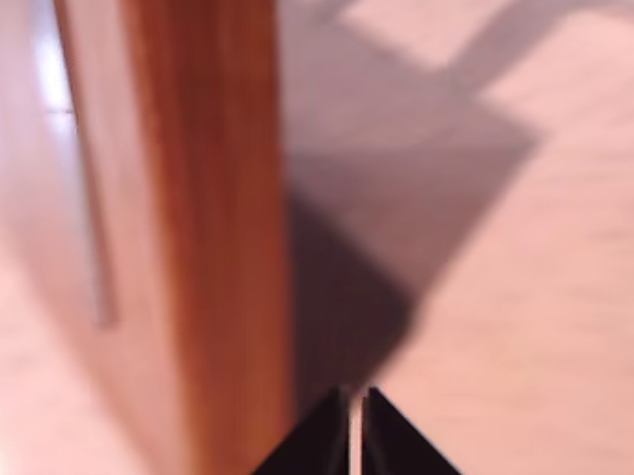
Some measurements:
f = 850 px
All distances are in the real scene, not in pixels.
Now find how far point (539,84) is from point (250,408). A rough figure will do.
Roughly 22cm.

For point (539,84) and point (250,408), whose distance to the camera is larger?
Point (539,84).

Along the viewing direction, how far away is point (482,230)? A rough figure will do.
Roughly 34cm.

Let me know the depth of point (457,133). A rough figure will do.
Roughly 39cm.

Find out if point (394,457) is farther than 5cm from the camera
Yes.

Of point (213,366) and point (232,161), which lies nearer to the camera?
Point (232,161).

